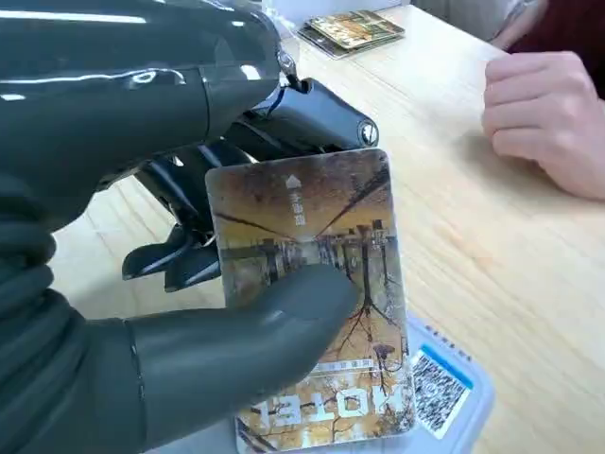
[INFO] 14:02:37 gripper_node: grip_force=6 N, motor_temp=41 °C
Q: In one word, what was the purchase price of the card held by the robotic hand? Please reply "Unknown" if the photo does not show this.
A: Unknown
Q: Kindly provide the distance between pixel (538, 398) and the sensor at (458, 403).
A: 2.4 inches
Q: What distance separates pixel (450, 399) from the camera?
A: 5.3 inches
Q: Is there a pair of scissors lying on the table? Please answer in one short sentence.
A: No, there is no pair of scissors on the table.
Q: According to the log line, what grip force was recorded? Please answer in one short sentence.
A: The recorded grip force was 6 N.
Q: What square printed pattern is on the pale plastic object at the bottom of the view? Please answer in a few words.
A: A QR code
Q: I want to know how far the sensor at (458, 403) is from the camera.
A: 5.2 inches
